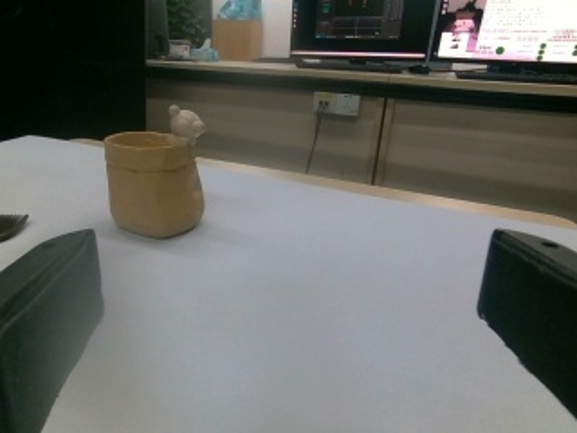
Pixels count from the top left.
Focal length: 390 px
Q: Guess how far the spot at [334, 132] is from the lens.
A: 59.9 inches
Q: is there a tan cup here
Reply YES or NO.
A: YES
